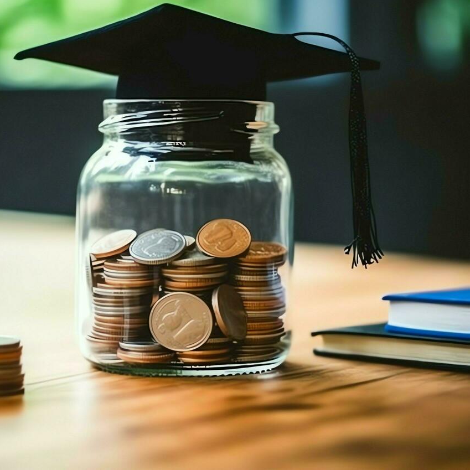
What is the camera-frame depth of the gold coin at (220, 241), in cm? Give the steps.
Edges: (195, 238), (251, 238)
Physical size across the view ~ 2.1 cm
Size in the image = 251 - 195 = 56 px
Focal length ~ 1590 px
Distance = focal length * physical size / size in the image = 1590 * 2.1 / 56 = 59.6 cm
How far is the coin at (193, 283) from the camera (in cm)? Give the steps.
Edges: (163, 283), (221, 282)
Physical size across the view ~ 2.2 cm
Size in the image = sqrt((221 - 163)**2 + (283 - 282)**2) = 58 px
Distance = focal length * physical size / size in the image = 1590 * 2.2 / 58 = 60.3 cm
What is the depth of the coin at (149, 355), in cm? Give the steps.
Edges: (116, 355), (174, 355)
Physical size across the view ~ 2.2 cm
Size in the image = 174 - 116 = 58 px
Distance = focal length * physical size / size in the image = 1590 * 2.2 / 58 = 60.3 cm
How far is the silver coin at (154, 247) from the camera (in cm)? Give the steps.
Edges: (129, 246), (186, 246)
Physical size across the view ~ 2.2 cm
Size in the image = 186 - 129 = 57 px
Distance = focal length * physical size / size in the image = 1590 * 2.2 / 57 = 61.4 cm
